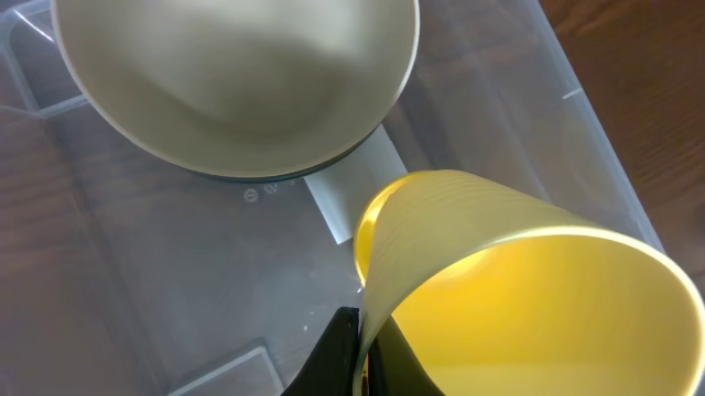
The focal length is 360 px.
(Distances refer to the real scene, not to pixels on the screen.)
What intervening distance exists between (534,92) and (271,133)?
0.215m

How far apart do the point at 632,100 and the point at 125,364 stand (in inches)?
17.36

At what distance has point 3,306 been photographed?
0.734 ft

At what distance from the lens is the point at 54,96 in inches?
9.37

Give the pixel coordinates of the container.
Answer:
(165, 274)

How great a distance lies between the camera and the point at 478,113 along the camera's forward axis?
282 mm

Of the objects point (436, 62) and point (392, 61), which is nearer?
point (392, 61)

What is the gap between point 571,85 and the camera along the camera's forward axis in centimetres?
29.7

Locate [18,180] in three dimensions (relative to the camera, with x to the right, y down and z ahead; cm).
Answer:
(-22.0, -1.2, 23.1)

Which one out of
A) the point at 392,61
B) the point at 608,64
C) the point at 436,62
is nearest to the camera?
the point at 392,61

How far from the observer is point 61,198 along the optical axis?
0.234 metres

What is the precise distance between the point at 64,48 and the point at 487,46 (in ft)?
0.902

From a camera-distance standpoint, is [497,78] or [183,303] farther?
[497,78]

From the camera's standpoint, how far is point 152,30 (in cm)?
19.4

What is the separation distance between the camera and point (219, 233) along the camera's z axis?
246mm

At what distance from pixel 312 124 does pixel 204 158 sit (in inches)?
3.01

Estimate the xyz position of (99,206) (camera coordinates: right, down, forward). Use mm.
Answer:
(-171, 5, 236)

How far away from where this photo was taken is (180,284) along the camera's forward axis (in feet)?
0.787
